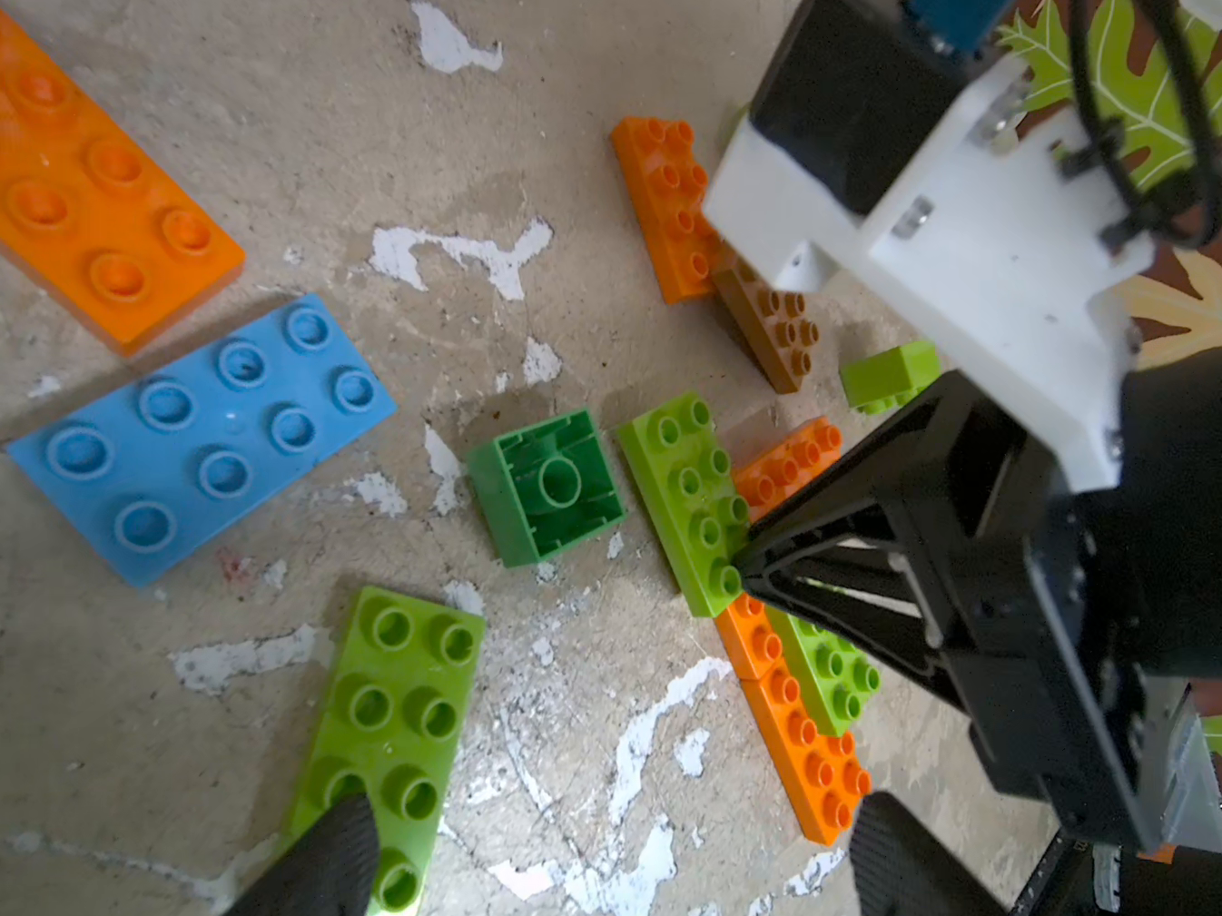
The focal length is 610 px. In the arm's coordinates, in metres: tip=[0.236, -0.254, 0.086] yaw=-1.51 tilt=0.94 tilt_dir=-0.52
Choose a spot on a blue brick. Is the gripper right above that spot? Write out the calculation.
Blue brick: pixel (161, 461)
Where the gripper would land: (461, 776)
Gap right in the picture ≈ -0.067 m
Gap up in the picture ≈ 0.059 m
Picture right, in the arm's axes = (cos(yaw), sin(yaw)) = (cos(-1.51), sin(-1.51)) = (0.061, -0.998)
Picture up, in the arm's axes = (-sin(yaw), cos(yaw)) = (0.998, 0.061)
Move = gap right × picture right + gap up × picture up = -0.067 × (0.061, -0.998) + 0.059 × (0.998, 0.061) = (0.055, 0.070) m
New position = tip + move = (0.236, -0.254) + (0.055, 0.070) = (0.291, -0.184) m
Distance to move = √(0.055² + 0.070²) = 0.089 m
Lined up (within 0.02 m)? 0.089 ≥ 0.02, so no
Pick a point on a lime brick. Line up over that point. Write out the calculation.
Lime brick: pixel (397, 700)
Where the gripper would land: (461, 776)
Gap right in the picture ≈ -0.016 m
Gap up in the picture ≈ 0.016 m
Picture right, in the arm's axes = (cos(yaw), sin(yaw)) = (cos(-1.51), sin(-1.51)) = (0.061, -0.998)
Picture up, in the arm's axes = (-sin(yaw), cos(yaw)) = (0.998, 0.061)
Move = gap right × picture right + gap up × picture up = -0.016 × (0.061, -0.998) + 0.016 × (0.998, 0.061) = (0.015, 0.017) m
New position = tip + move = (0.236, -0.254) + (0.015, 0.017) = (0.251, -0.237) m
Distance to move = √(0.015² + 0.017²) = 0.023 m
Already lined up (within 0.02 m)? 0.023 ≥ 0.02, so no
